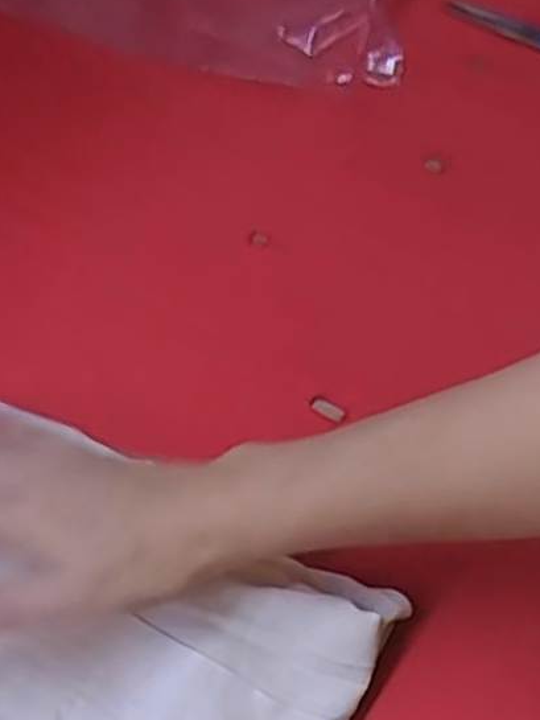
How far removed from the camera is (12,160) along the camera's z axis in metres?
0.58

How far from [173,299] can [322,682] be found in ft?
0.82

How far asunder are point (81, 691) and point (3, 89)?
0.40 metres

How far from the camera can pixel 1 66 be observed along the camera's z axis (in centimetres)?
63.3

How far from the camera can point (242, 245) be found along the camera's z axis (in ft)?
1.81

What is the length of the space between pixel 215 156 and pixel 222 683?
328mm

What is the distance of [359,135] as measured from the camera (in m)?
0.58

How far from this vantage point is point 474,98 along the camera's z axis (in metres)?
0.60

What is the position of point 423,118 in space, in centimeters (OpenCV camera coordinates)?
(9.9, -14.8, 58.2)

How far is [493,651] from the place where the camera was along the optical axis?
0.40 meters

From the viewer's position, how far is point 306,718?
1.204 ft

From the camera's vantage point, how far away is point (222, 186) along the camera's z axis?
0.56m

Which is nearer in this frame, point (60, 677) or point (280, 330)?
point (60, 677)

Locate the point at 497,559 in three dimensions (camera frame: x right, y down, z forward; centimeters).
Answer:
(11.0, 9.6, 40.8)

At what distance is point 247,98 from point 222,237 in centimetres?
9.8

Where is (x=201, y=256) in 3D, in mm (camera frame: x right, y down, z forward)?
(-38, -57, 548)

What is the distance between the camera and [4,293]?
53.9 cm

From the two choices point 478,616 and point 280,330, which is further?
point 280,330

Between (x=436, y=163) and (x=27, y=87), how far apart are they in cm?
26.2

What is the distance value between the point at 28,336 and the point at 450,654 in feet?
0.97

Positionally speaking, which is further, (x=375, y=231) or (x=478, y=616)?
(x=375, y=231)
